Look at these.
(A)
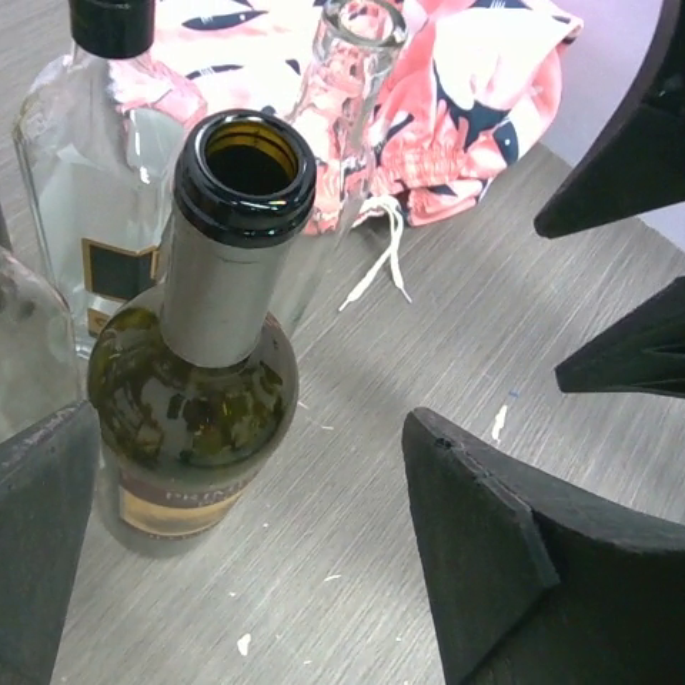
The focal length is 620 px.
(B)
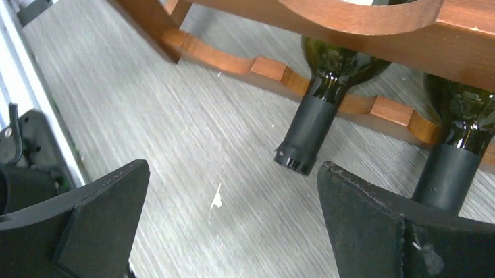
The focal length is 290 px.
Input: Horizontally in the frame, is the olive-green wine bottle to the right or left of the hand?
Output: right
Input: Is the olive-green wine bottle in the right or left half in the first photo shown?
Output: left
